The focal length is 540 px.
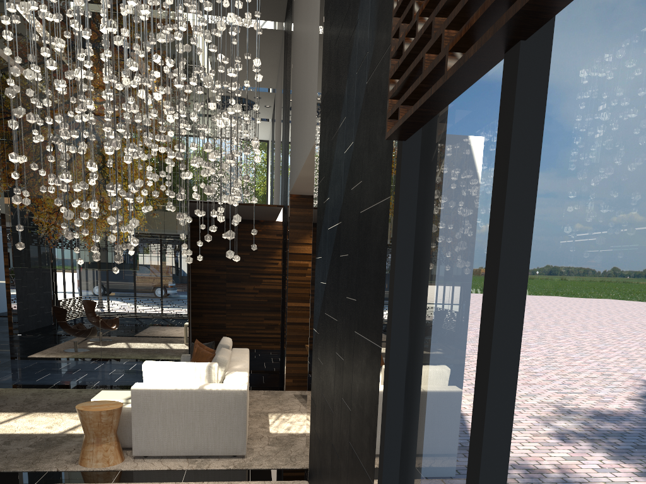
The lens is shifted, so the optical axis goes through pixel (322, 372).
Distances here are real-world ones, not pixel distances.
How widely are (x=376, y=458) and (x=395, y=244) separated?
872mm

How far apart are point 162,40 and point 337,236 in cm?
131

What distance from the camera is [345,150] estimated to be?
2966 mm

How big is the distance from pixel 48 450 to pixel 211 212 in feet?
10.2

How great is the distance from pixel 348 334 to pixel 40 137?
1868 mm

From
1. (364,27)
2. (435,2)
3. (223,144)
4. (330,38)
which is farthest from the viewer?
(223,144)

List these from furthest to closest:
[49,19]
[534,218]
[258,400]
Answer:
[258,400]
[49,19]
[534,218]

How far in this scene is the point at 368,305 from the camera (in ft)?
7.63

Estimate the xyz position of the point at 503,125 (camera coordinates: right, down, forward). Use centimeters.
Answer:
(32, -44, 96)

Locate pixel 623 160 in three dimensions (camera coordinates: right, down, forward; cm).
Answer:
(40, -28, 73)

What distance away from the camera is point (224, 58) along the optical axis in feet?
10.2

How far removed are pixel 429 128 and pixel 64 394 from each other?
6949 mm

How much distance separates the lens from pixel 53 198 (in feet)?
24.8

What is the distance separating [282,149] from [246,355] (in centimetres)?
386

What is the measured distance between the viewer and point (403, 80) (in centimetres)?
142

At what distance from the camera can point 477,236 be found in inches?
47.0

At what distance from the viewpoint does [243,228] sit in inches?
459

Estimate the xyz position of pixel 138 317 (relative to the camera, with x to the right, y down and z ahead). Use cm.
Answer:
(-302, -90, 890)

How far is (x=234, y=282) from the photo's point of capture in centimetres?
1185

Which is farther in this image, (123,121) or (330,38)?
(123,121)

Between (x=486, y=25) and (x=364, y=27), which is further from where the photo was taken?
(x=364, y=27)

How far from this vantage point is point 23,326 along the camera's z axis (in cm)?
870

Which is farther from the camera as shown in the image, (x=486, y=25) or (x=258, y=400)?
(x=258, y=400)
